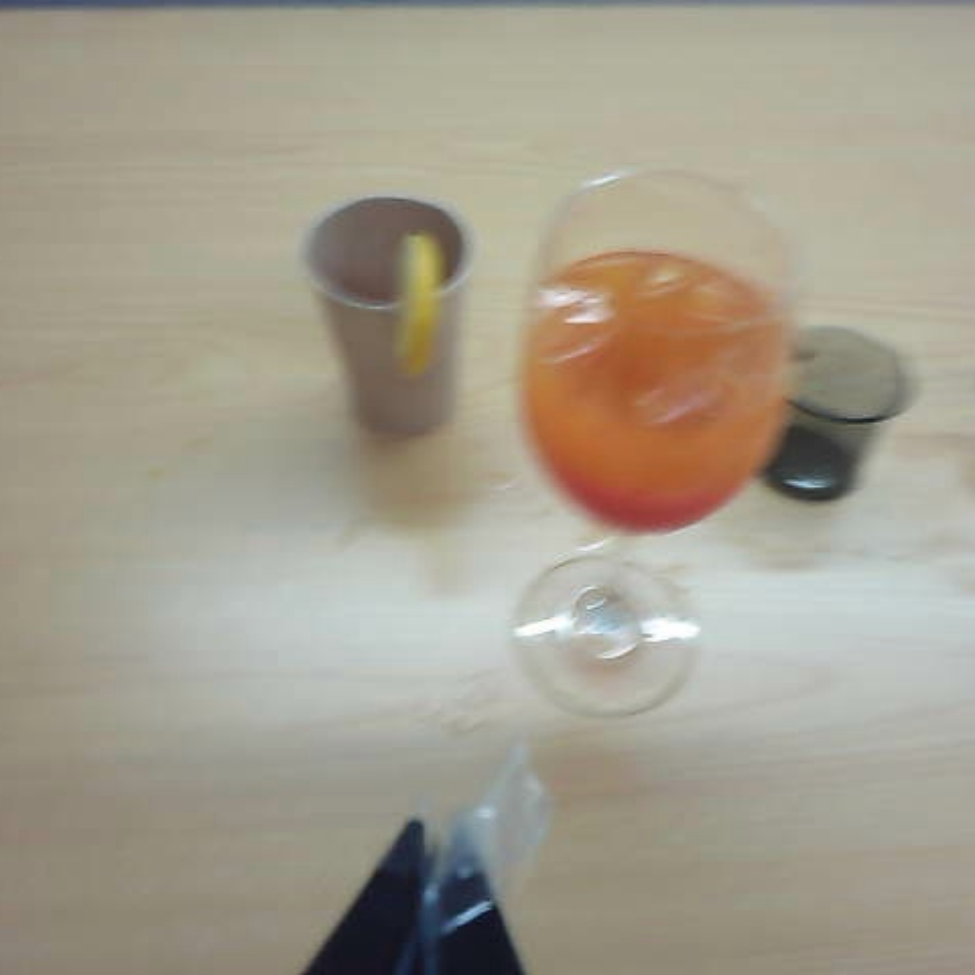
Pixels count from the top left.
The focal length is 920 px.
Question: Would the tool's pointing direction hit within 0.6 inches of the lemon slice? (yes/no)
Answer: No.

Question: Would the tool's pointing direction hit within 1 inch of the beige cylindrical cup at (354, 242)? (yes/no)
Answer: No.

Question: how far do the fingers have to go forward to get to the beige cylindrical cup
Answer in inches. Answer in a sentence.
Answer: The forward distance from the fingertips along the gripper's axis to the beige cylindrical cup is 13.9 inches.

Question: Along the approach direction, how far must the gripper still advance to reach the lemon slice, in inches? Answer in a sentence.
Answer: For the fingertips to be even with the lemon slice, the arm must advance 11.0 inches.

